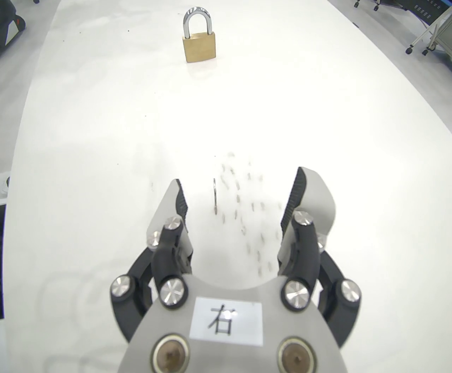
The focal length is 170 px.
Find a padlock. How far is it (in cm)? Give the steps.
Pixel: (199, 47)
Edges: (183, 35), (214, 33)
Apparent size = √((214 − 183)² + (35 − 33)²) = 31 px
Actual size ≈ 4.2 cm
Depth = focal length × actual size ÷ apparent size = 170 × 4.2 ÷ 31 = 23.0 cm
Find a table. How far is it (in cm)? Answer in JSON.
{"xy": [88, 106], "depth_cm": 21.0}
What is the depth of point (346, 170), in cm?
18.9
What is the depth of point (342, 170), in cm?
18.9
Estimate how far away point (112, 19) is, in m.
0.295
